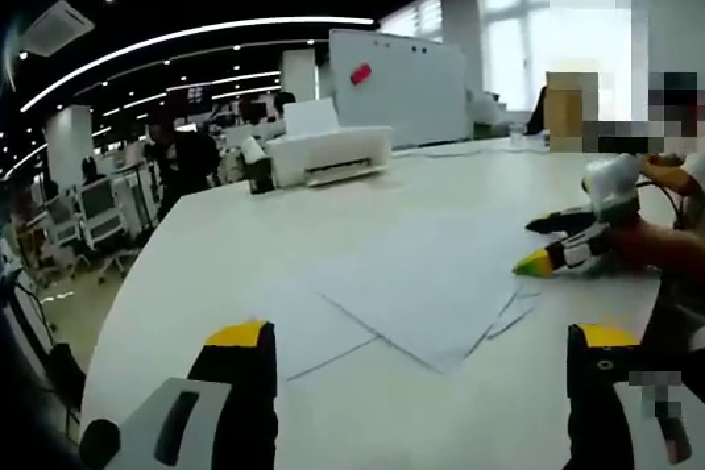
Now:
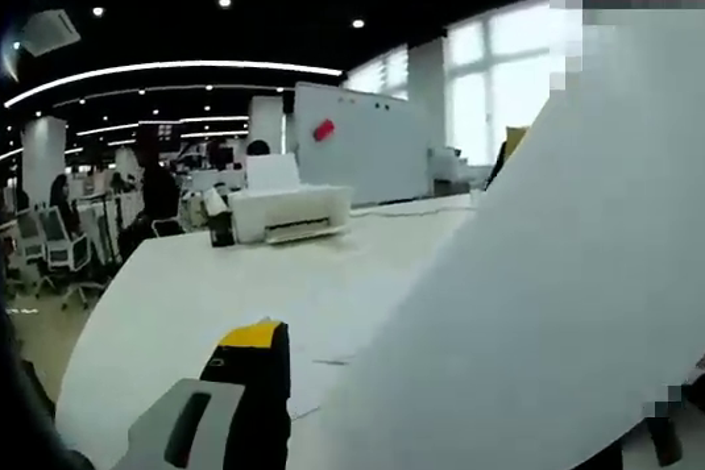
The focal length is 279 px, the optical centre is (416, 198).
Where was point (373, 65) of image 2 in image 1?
[406, 12]
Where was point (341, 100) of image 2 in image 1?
[377, 44]
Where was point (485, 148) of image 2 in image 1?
[524, 92]
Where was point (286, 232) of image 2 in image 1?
[327, 174]
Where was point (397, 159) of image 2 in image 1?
[436, 102]
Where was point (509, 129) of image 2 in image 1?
[549, 74]
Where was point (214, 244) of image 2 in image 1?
[253, 191]
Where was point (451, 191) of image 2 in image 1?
[491, 134]
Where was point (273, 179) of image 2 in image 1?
[311, 124]
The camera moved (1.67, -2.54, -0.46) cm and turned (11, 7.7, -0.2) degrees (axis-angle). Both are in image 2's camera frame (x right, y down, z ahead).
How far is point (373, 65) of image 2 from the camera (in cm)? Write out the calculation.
Same point in image 1: (406, 12)
Lens distortion: too large to triangulate
Depth ≈ 403.9 cm
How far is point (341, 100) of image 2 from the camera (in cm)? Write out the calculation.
Same point in image 1: (377, 44)
Lens distortion: too large to triangulate
Depth ≈ 127.8 cm
